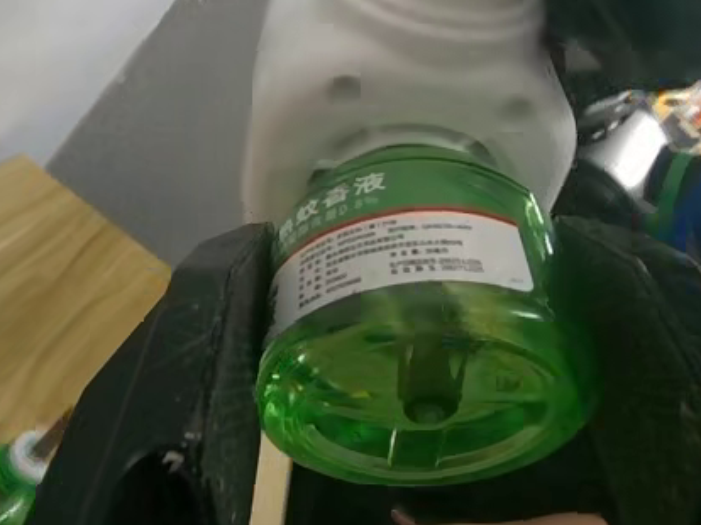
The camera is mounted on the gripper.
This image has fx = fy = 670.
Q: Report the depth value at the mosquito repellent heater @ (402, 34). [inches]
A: 3.7
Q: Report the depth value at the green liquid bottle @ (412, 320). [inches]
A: 2.9
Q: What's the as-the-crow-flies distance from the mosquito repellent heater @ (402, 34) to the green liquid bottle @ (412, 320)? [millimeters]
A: 42
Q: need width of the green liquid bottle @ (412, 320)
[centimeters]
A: 3.3
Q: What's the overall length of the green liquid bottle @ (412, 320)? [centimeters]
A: 4.7
